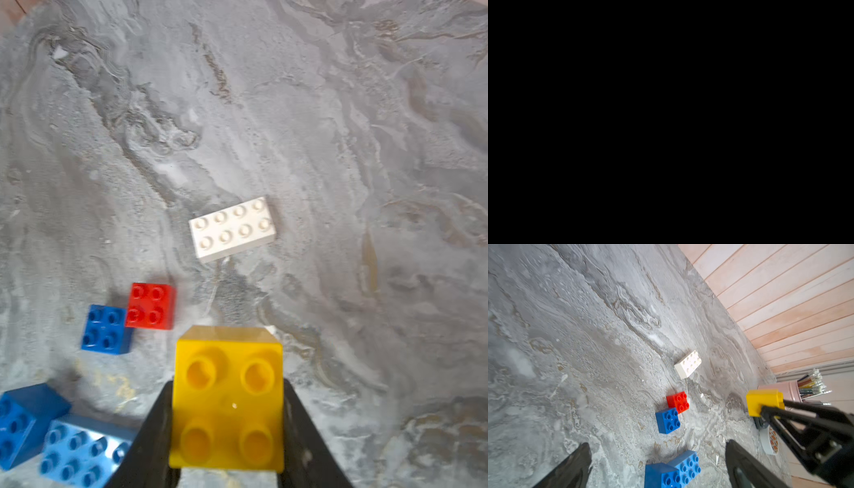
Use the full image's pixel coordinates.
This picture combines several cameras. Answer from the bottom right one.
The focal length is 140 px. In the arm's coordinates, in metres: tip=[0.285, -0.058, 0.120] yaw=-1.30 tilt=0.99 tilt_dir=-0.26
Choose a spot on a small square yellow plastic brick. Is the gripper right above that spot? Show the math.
Small square yellow plastic brick: at (762, 400)
Going straight down, the gripper lands at: (607, 434)
Error right in the picture ≈ 0.175 m
Error up in the picture ≈ 0.040 m
Picture right, in the arm's axes = (cos(yaw), sin(yaw)) = (cos(-1.30), sin(-1.30)) = (0.267, -0.964)
Picture up, in the arm's axes = (-sin(yaw), cos(yaw)) = (0.964, 0.267)
Move = error right · picture right + error up · picture up = 0.175 · (0.267, -0.964) + 0.040 · (0.964, 0.267) = (0.085, -0.158) m
Target = tip + move = (0.285, -0.058) + (0.085, -0.158) = (0.370, -0.216) m
Distance to move = √(0.085² + (-0.158)²) = 0.179 m
Lined up (within 0.02 m)? 0.179 ≥ 0.02, so no
